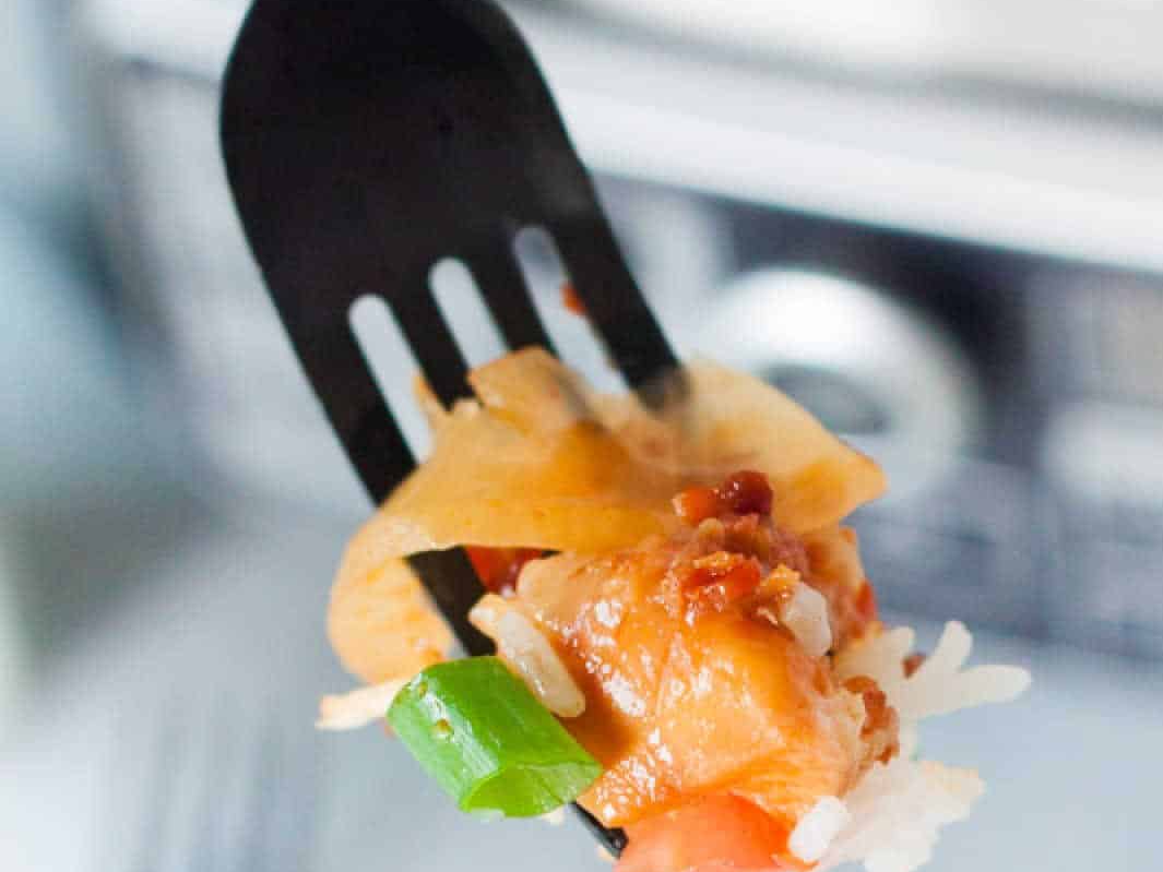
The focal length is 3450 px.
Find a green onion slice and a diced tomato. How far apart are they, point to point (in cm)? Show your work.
Green onion slice: pixel (489, 739), depth ≈ 21.9 cm
Diced tomato: pixel (703, 847), depth ≈ 22.6 cm
Offset across the image ≈ 1.6 cm
Depth offset = 22.6 - 21.9 = 0.7 cm
Total distance = √(offset across the image² + depth offset²) = √(1.6² + 0.7²) = 1.7 cm
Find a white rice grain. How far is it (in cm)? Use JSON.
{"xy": [529, 656], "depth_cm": 23.0}
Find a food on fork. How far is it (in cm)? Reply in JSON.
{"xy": [656, 633], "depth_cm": 22.6}
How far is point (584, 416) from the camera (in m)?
0.242
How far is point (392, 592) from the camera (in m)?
0.241
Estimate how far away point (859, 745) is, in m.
0.225
